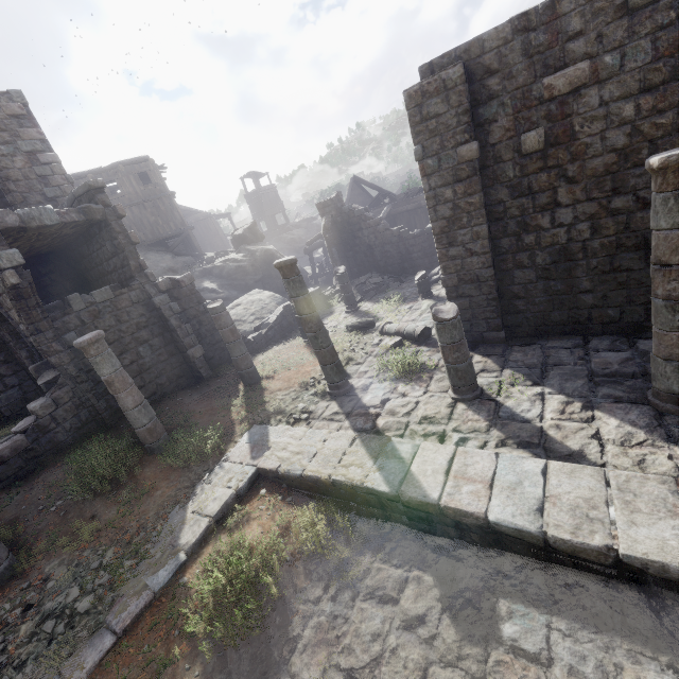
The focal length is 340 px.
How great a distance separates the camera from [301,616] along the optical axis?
483 cm

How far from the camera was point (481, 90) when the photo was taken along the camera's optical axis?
7164 millimetres

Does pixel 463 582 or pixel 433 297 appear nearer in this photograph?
pixel 463 582

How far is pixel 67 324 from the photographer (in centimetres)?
959

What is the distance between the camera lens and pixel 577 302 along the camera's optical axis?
26.9 ft

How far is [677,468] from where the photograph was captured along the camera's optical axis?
4.69 metres

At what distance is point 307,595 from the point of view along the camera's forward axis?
507 centimetres

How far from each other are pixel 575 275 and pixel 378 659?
27.2 feet

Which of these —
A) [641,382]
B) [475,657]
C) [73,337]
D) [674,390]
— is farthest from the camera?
[73,337]

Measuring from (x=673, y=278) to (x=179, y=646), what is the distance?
8.73 m

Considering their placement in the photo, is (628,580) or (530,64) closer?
(628,580)

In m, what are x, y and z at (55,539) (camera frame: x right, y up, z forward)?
(-5.76, -4.06, 6.89)

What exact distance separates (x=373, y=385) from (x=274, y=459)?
135 inches

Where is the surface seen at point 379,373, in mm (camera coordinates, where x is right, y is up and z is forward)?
(1165, -1010, 9945)

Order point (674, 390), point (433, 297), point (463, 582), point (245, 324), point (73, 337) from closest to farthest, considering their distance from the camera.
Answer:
1. point (463, 582)
2. point (674, 390)
3. point (73, 337)
4. point (433, 297)
5. point (245, 324)

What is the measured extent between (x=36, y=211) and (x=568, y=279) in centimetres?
1324

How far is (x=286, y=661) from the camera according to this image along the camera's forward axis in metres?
4.40

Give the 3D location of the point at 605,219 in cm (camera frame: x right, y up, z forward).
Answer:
(564, 255, 720)

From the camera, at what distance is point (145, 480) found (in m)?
8.05

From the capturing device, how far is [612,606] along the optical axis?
12.5 feet

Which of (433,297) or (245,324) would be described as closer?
(433,297)

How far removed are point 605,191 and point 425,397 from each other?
5.70m

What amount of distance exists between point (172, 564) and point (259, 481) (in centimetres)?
207
